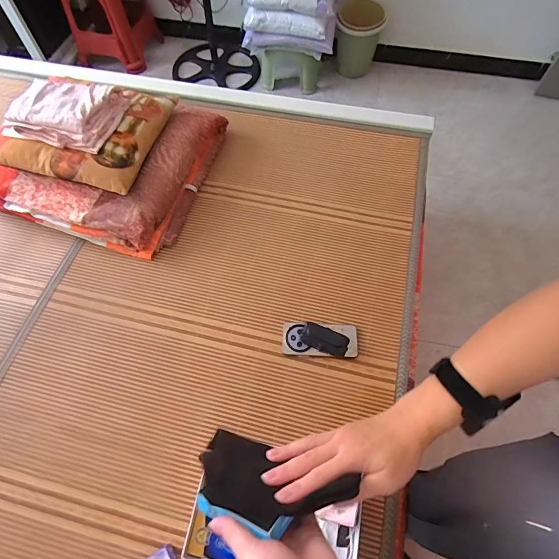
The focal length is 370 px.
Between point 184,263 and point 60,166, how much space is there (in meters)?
0.40

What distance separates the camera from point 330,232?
105.7 cm

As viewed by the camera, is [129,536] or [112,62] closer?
[129,536]

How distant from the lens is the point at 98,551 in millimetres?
697

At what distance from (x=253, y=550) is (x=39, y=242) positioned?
3.400 ft

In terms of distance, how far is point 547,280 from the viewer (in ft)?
4.54

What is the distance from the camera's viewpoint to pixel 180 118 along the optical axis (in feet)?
3.75

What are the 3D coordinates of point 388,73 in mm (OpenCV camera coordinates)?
(673, -1271, 2286)

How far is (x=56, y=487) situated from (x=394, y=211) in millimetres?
1050

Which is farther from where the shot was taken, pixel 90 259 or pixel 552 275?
pixel 552 275

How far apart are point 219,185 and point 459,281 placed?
977 mm

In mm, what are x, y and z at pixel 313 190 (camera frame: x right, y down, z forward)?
(104, -269, 1123)

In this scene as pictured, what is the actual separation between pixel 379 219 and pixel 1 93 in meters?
1.49

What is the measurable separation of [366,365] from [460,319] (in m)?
0.67

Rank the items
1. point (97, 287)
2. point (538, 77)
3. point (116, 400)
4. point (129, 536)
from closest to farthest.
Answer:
point (129, 536)
point (116, 400)
point (97, 287)
point (538, 77)

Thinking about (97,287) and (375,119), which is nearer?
(97,287)

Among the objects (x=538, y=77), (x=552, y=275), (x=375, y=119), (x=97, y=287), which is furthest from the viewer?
(x=538, y=77)

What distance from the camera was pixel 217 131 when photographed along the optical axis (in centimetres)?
120.3

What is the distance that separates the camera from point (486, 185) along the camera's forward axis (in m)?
1.69

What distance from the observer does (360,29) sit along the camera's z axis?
2.10 m

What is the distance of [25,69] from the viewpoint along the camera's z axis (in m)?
1.48

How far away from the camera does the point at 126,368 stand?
34.33 inches

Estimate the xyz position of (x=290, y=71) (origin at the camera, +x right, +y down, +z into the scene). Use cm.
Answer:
(6.2, -118.8, 211.0)
